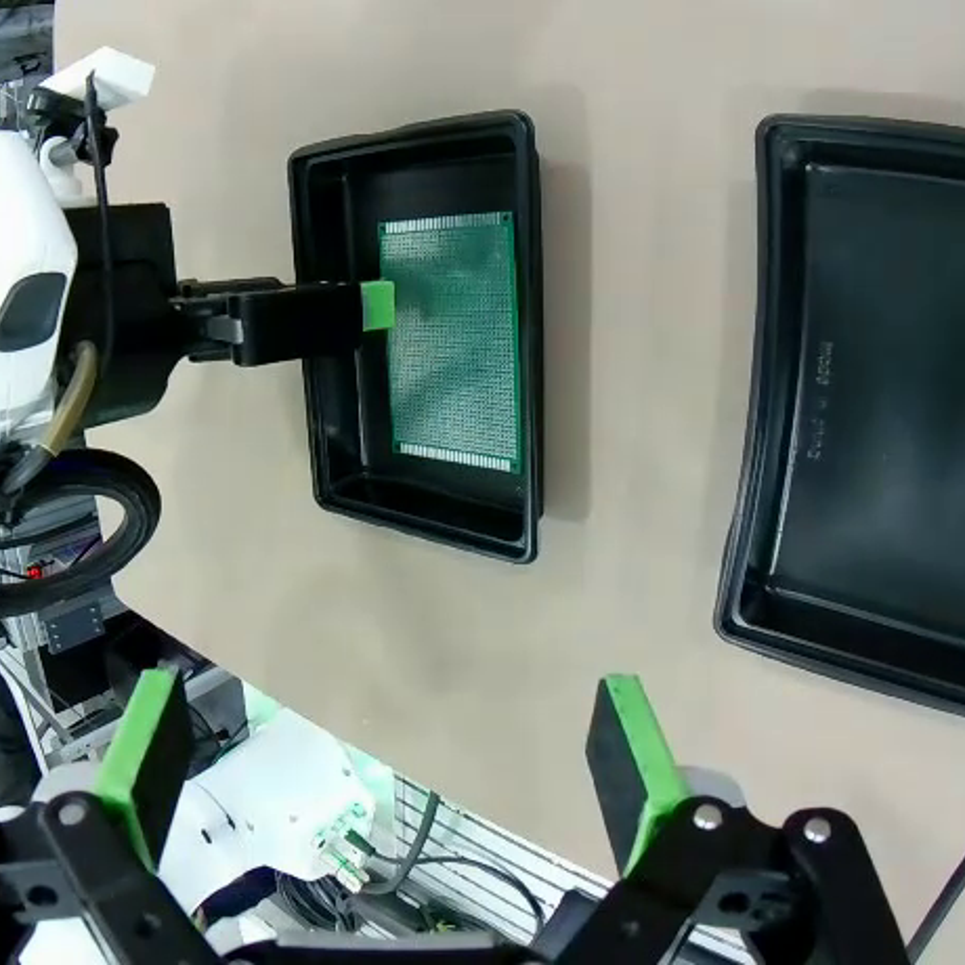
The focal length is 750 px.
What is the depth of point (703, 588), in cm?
29.8
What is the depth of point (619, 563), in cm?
32.4
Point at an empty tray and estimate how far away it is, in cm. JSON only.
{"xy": [905, 422], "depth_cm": 22.0}
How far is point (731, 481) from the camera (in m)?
0.278
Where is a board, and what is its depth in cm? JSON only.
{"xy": [454, 336], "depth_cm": 35.1}
